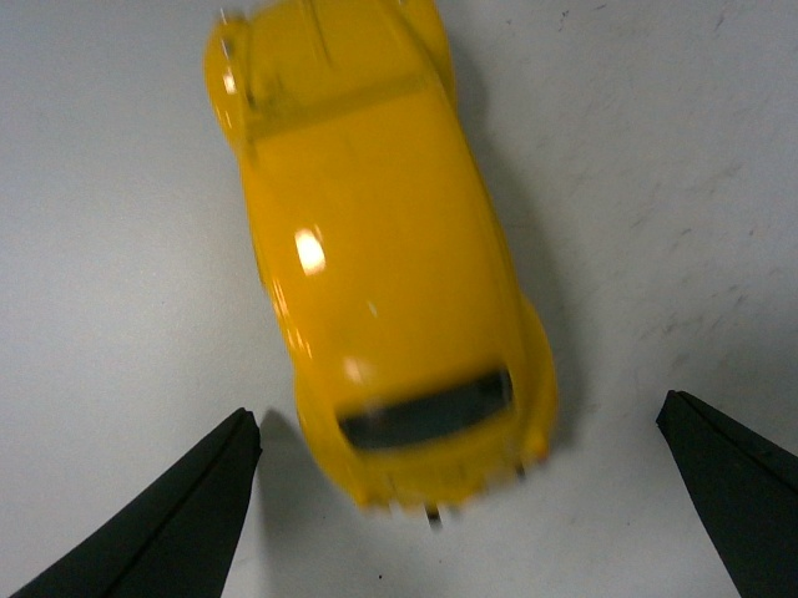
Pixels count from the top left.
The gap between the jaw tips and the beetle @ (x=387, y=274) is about 3.9 cm.
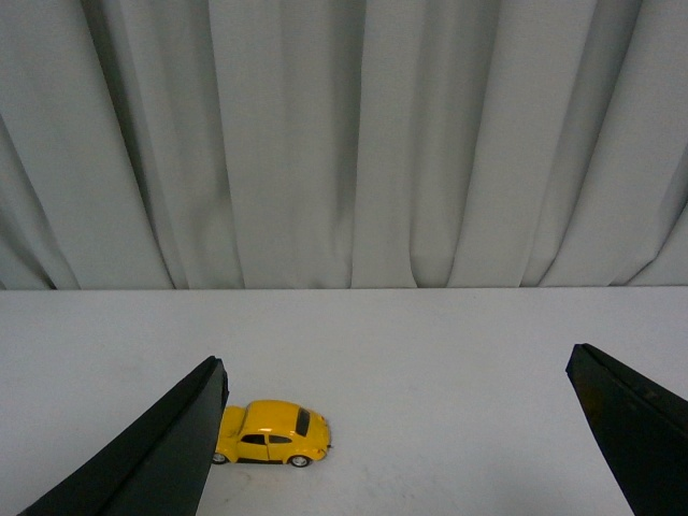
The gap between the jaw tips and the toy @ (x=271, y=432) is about 28.2 cm.
